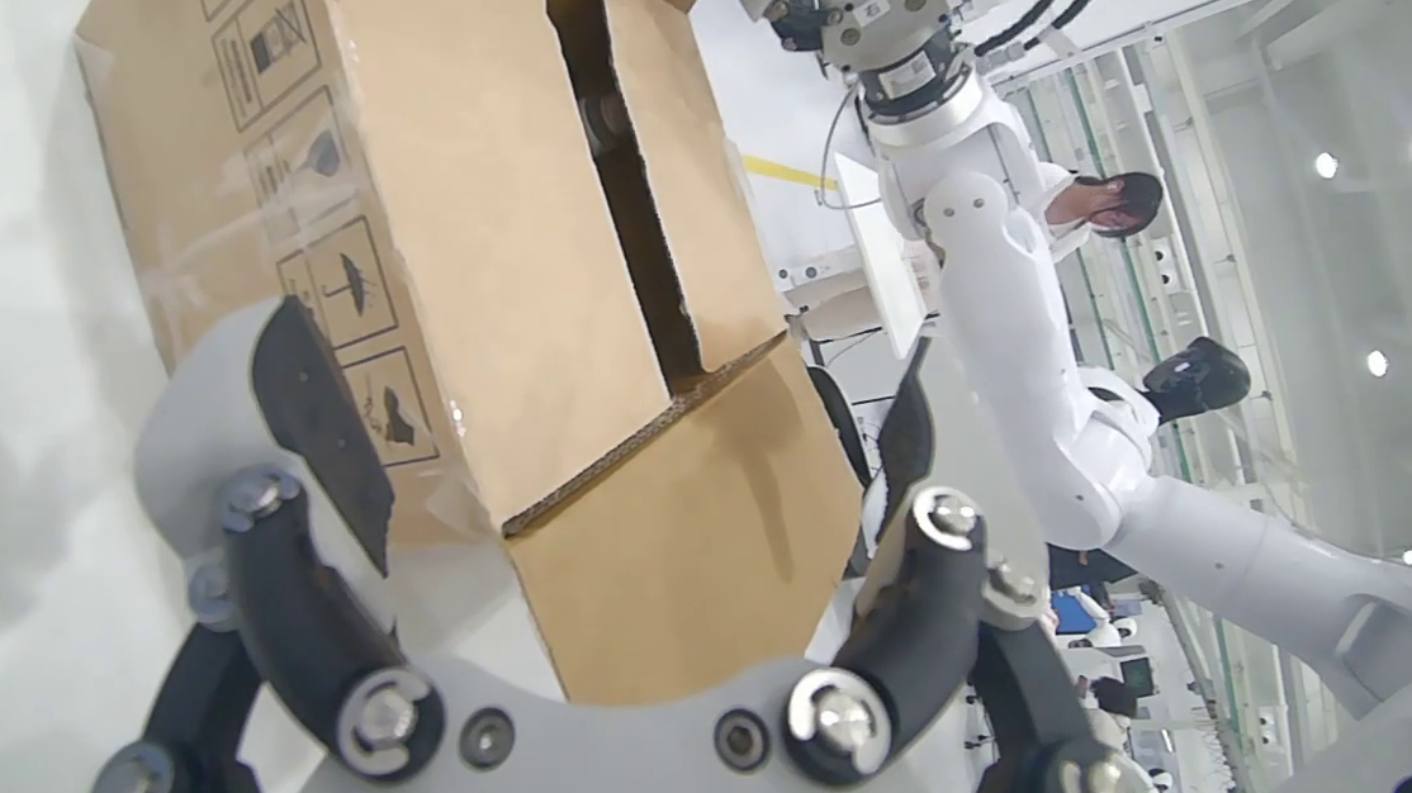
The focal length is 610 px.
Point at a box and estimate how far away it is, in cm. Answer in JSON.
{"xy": [350, 50], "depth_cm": 17.0}
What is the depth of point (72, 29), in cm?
25.0
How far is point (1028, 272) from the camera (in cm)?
42.2
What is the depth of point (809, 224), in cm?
377.3
